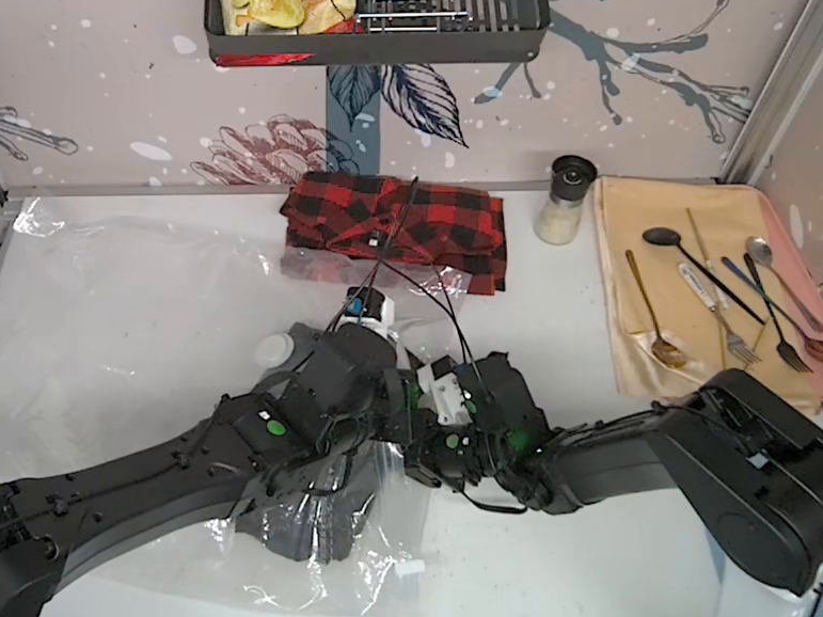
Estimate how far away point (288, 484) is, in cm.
61.0
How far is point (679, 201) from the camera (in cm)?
119.9
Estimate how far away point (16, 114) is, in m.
1.19
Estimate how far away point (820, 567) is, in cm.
53.0
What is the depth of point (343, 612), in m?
0.80
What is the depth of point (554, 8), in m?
1.07
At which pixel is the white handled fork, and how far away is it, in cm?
(697, 284), 109.4 cm
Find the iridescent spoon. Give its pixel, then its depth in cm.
(820, 349), 101.9 cm
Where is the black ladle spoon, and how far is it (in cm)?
(661, 237), 116.0 cm
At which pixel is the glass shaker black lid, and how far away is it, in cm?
(563, 216), 113.7 cm
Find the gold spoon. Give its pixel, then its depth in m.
(666, 352), 1.018 m
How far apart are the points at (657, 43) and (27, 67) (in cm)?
91.9
